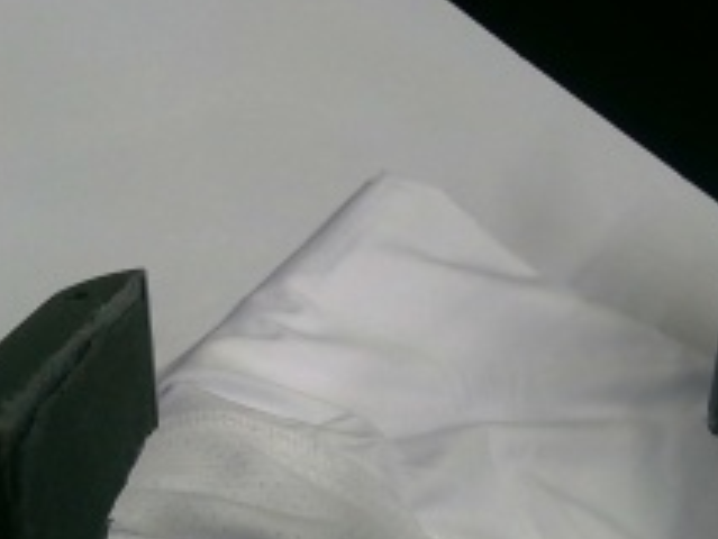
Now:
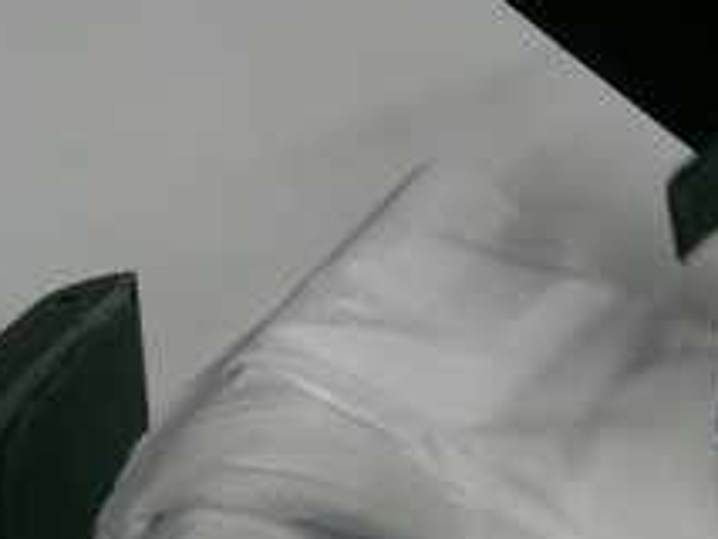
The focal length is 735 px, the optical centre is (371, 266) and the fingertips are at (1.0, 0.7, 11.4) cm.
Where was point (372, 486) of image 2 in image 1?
[295, 505]
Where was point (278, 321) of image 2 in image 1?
[216, 339]
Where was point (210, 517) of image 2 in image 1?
out of view
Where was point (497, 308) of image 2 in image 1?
[447, 318]
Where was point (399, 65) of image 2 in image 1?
[354, 80]
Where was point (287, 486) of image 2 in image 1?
[203, 508]
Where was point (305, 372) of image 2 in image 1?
[240, 388]
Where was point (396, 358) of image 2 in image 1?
[339, 372]
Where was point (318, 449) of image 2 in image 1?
[241, 467]
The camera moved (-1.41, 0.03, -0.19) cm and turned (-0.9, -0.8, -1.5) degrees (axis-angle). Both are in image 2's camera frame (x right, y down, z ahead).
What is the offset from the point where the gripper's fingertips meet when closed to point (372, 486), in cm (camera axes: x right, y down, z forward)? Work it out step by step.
Same point in image 1: (295, 505)
Lens distortion: small
Without the rotation = (295, 505) rotated by (0.9, 0.8, 1.5) degrees = (300, 490)
Disparity in x = 300 - 372 = -72 px
Pixels from centre = 300 - 371 = -71 px
Depth = (focal length × move right - pixels from centre × move ahead) / disparity = (735 × (-1.41) - (-71) × (-0.19)) / (-72) = (-1036.35 - 13.49) / (-72) = -1049.84 / (-72) = 14.6 cm
Right of the camera = (x - centre x) × depth / focal length = (372 - 371) × 14.6 / 735 = 0.0 cm
Down from the camera = (y - centre y) × depth / focal length = (486 - 266) × 14.6 / 735 = 4.4 cm
Offset = (right, down, depth) - fingertips = (0.0, 4.4, 14.6) - (1.0, 0.7, 11.4) = (-1.0, 3.7, 3.2) cm
Between the fingers? no
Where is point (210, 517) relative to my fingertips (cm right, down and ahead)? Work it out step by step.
Same point in image 1: out of view, so can't triangulate
Depth ≈ 13.0 cm
Right of the camera = (x - centre x) × depth / focal length = (210 - 371) × 13.0 / 735 = -2.8 cm
Down from the camera = (y - centre y) × depth / focal length = (517 - 266) × 13.0 / 735 = 4.4 cm
Offset = (right, down, depth) - fingertips = (-2.8, 4.4, 13.0) - (1.0, 0.7, 11.4) = (-3.8, 3.7, 1.6) cm
Between the fingers? no
